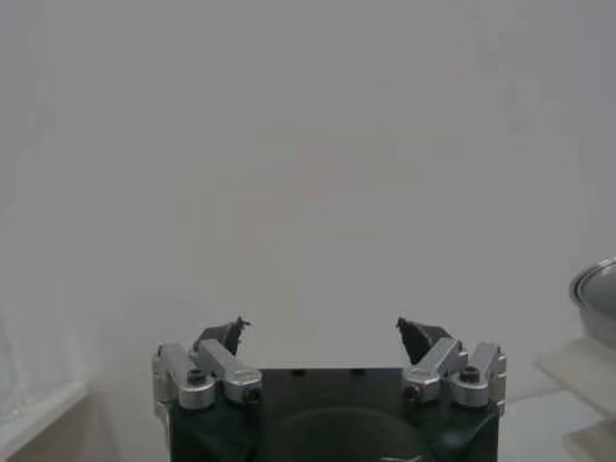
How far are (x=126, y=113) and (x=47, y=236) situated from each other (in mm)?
197

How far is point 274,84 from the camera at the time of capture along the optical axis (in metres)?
0.525

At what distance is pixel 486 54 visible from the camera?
522mm

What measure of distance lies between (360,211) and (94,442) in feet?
1.698

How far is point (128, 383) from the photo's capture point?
23.17 inches

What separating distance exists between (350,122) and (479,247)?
0.239 m

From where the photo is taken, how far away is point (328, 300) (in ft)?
1.872

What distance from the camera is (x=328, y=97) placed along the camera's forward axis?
1.735 feet

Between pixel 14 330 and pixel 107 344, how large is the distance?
12.9 centimetres

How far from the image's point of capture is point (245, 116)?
53.0cm

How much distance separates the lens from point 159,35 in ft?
1.689

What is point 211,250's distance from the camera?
0.558 meters

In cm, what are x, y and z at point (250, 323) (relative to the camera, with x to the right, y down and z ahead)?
(-8.1, 12.9, 57.6)

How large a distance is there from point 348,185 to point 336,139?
0.198ft

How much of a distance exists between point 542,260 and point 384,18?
378 mm

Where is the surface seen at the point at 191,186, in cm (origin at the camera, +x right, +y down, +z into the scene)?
(-15.4, -5.9, 54.1)

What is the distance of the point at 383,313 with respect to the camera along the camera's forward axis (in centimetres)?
57.0

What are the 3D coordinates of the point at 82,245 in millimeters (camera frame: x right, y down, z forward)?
(-304, 19, 546)
